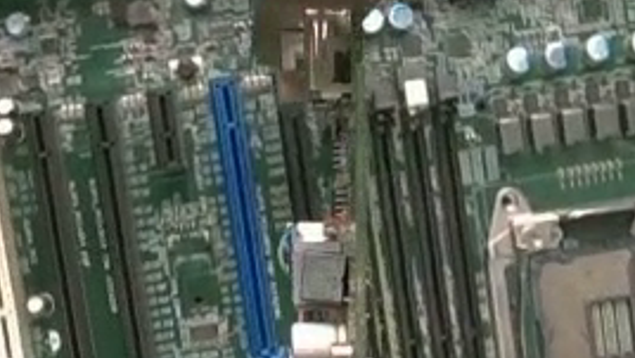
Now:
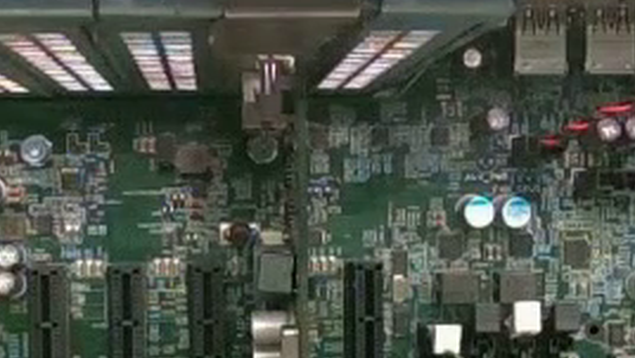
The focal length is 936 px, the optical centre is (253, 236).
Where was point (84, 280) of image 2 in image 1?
[69, 121]
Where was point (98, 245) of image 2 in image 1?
[76, 92]
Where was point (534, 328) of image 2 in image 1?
[423, 100]
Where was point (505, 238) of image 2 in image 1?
[399, 41]
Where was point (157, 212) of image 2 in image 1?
[118, 59]
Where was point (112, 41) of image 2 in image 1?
out of view
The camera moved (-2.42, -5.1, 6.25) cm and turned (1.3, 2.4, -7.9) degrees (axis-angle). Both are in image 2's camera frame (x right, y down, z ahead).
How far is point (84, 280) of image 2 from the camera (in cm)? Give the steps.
In image 1: (69, 121)
Lens distortion: small
With the camera's turn undone = (69, 121) rotated by (-1.3, -2.4, 7.9) degrees = (45, 115)
Disparity in y = 115 - 280 = -165 px
Pixels from centre = 115 - 236 = -121 px
Depth = (focal length × move down - pixels from centre × move ahead) / disparity = (936 × (-5.1) - (-121) × 6.25) / (-165) = (-4773.6 - (-756.25)) / (-165) = -4017.35 / (-165) = 24.3 cm
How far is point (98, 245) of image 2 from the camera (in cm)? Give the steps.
In image 1: (76, 92)
Lens distortion: small
With the camera's turn undone = (76, 92) rotated by (-1.3, -2.4, 7.9) degrees = (56, 87)
Disparity in y = 87 - 245 = -158 px
Pixels from centre = 87 - 236 = -149 px
Depth = (focal length × move down - pixels from centre × move ahead) / disparity = (936 × (-5.1) - (-149) × 6.25) / (-158) = (-4773.6 - (-931.25)) / (-158) = -3842.35 / (-158) = 24.3 cm
